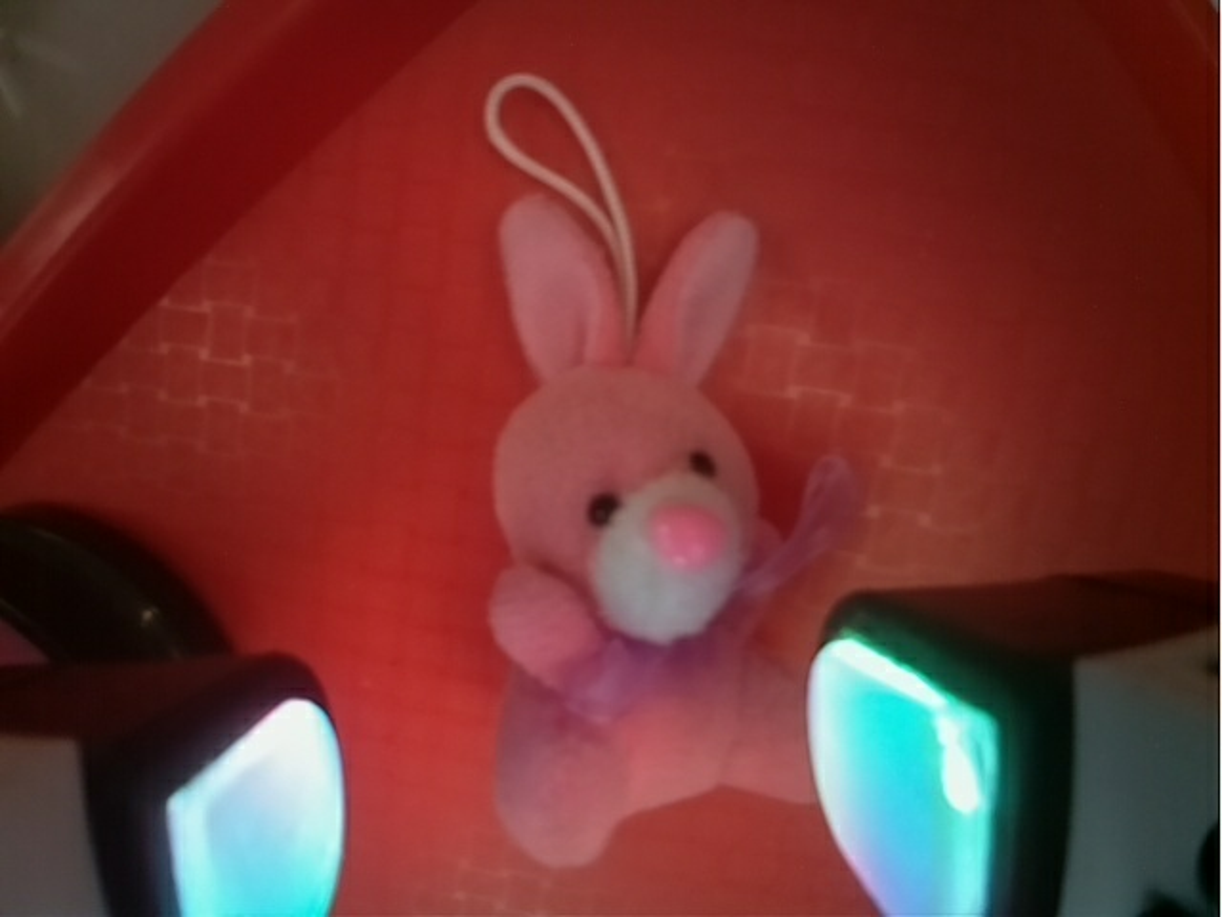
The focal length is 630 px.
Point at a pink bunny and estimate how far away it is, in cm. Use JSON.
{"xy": [642, 575], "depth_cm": 6.5}
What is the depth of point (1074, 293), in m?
0.089
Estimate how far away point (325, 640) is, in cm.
10.8
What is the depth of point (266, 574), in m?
0.106
